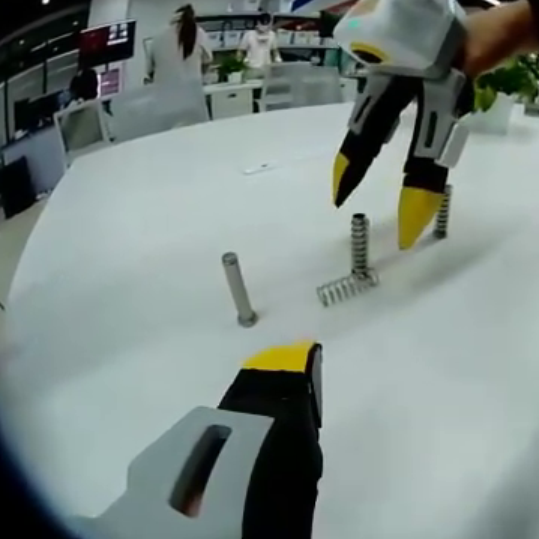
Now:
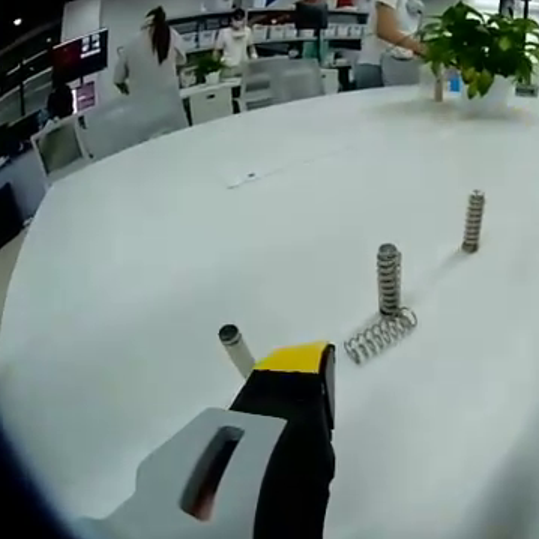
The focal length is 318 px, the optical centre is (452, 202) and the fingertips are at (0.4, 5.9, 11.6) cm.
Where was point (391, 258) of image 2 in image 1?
[361, 224]
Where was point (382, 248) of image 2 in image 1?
[355, 216]
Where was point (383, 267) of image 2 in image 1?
[355, 231]
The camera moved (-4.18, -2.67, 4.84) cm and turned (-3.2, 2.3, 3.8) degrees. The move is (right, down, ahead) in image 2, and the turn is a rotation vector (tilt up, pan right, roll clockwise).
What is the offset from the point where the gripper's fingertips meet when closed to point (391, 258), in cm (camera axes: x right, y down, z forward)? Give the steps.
Match in image 1: (361, 224)
Lens distortion: small
With the camera's turn undone = (361, 224) rotated by (3.2, -2.3, -3.8) degrees = (348, 213)
Parallax in y = 213 - 258 = -45 px
Pixels from centre = 213 - 202 = 11 px
Depth = (focal length * move down - pixels from centre * move ahead) / parallax = (318 * (-2.67) - 11 * 4.84) / (-45) = (-849.06 - 53.24) / (-45) = -902.3 / (-45) = 20.1 cm
Right of the camera: about -4.0 cm
Down from the camera: about 3.6 cm
Offset = (right, down, depth) - fingertips = (-4.0, 3.6, 20.1) - (0.4, 5.9, 11.6) = (-4.4, -2.3, 8.5) cm
Between the fingers? no
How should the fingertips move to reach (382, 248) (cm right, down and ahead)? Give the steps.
Match in image 1: (355, 216)
Lens distortion: small
With the camera's turn undone = (355, 216) rotated by (3.2, -2.3, -3.8) degrees = (342, 205)
Parallax in y = 205 - 248 = -43 px
Pixels from centre = 205 - 202 = 3 px
Depth = (focal length * move down - pixels from centre * move ahead) / parallax = (318 * (-2.67) - 3 * 4.84) / (-43) = (-849.06 - 14.52) / (-43) = -863.58 / (-43) = 20.1 cm
Right of the camera: about -4.6 cm
Down from the camera: about 3.0 cm
Offset = (right, down, depth) - fingertips = (-4.6, 3.0, 20.1) - (0.4, 5.9, 11.6) = (-5.0, -2.9, 8.5) cm
Between the fingers? no
